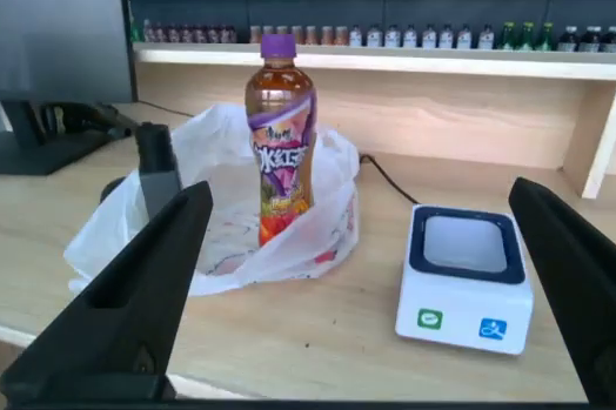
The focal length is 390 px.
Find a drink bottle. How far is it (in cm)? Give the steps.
Position in the image: (281, 126)
Edges: (252, 140), (315, 140)
Span in the image = 315 - 252 = 63 px
True span ~ 5.7 cm
Depth = focal length * true span / span in the image = 390 * 5.7 / 63 = 35.3 cm
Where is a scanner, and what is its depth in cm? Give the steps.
Position in the image: (464, 279)
Edges: (404, 269), (532, 288)
Span in the image = sqrt((532 - 404)**2 + (288 - 269)**2) = 129 px
True span ~ 9.3 cm
Depth = focal length * true span / span in the image = 390 * 9.3 / 129 = 28.1 cm
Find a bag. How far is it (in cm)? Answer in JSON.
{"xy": [232, 220], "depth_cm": 47.3}
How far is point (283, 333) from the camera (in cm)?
32.2
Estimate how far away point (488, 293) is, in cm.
28.1
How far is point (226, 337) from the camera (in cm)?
31.7
